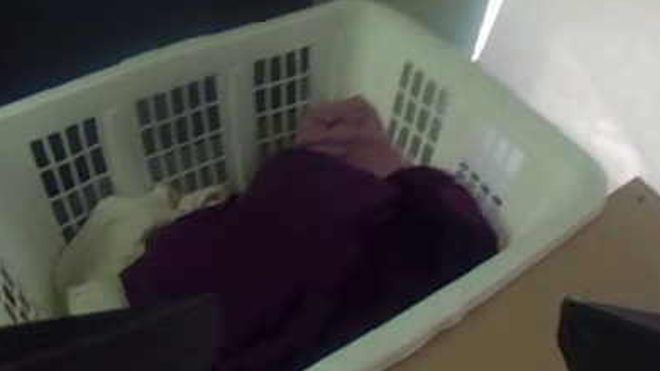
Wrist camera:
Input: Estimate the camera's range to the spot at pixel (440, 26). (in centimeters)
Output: 103.2 centimeters or so.
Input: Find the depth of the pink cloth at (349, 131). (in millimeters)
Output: 743 millimeters.
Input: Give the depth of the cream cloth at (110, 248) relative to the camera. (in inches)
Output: Estimated at 24.3 inches.
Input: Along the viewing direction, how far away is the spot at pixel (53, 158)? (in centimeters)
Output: It's about 57.7 centimeters away.
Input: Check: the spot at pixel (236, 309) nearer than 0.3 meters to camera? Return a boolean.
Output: False
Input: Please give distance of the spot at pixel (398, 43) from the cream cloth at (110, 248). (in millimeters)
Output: approx 413 millimeters
